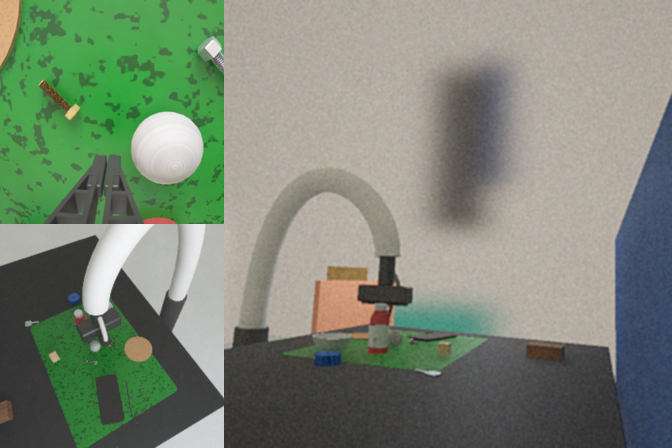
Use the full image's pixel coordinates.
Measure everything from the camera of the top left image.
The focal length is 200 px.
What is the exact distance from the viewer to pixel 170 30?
0.11 meters

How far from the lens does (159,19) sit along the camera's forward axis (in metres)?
0.10

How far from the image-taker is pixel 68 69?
0.382 ft

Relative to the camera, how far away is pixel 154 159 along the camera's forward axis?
9.0cm

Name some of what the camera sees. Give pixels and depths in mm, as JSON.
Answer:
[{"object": "bolt", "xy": [59, 99], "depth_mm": 115}, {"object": "ball", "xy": [167, 148], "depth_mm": 87}]

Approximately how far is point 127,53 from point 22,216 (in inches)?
6.59

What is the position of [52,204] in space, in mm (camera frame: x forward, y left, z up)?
(150, 50, -77)

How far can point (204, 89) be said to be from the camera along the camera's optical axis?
0.377ft

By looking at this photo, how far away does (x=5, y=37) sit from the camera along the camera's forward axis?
0.355 feet

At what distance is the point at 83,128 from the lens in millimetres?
128

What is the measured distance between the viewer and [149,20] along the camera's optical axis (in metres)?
0.10

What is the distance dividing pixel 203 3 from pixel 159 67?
48mm

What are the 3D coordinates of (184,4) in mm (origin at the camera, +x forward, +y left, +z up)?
(100, -41, 63)
